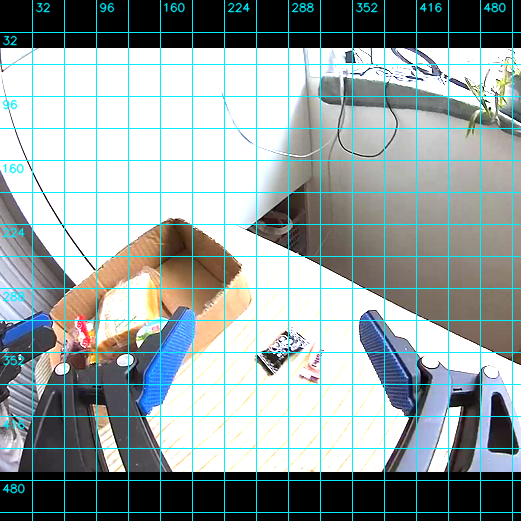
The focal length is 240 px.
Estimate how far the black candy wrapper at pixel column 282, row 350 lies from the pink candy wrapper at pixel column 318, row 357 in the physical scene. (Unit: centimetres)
3.7
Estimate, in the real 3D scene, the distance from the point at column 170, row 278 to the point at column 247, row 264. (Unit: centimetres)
11.3
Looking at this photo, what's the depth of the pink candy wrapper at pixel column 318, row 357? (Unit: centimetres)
22.3
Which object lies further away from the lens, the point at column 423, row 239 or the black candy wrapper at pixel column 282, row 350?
point at column 423, row 239
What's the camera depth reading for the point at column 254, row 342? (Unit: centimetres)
25.1
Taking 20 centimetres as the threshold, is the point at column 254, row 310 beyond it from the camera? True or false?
True.
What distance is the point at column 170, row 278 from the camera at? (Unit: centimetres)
32.8
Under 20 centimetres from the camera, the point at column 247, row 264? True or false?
False.
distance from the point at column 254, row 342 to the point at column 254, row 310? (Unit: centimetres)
4.1
